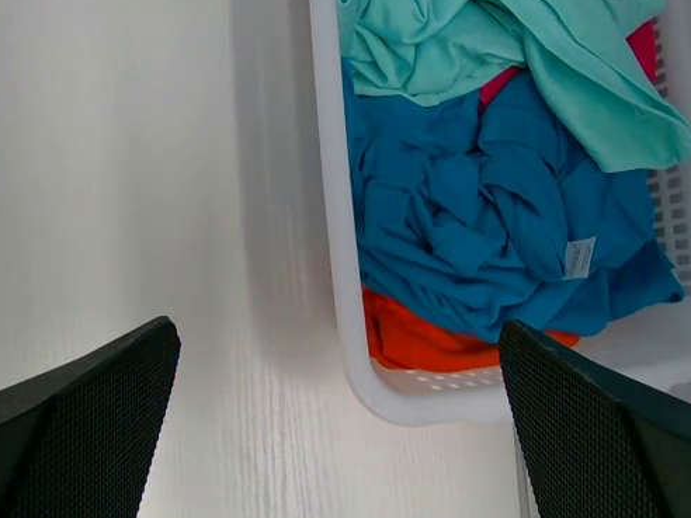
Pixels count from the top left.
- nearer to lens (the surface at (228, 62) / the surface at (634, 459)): surface at (634, 459)
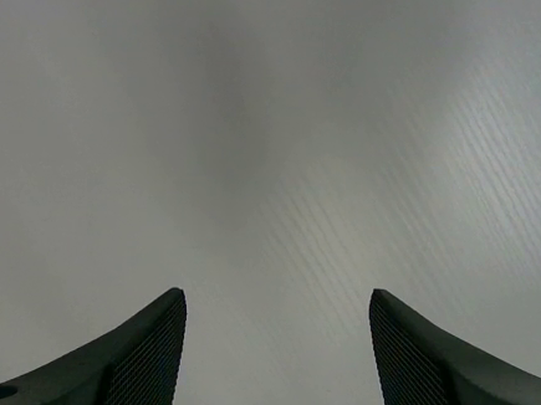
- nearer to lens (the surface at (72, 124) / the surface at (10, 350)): surface at (72, 124)
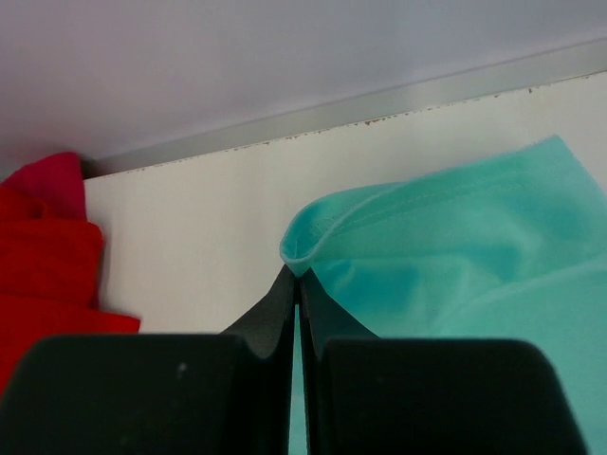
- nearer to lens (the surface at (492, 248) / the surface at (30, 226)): surface at (492, 248)
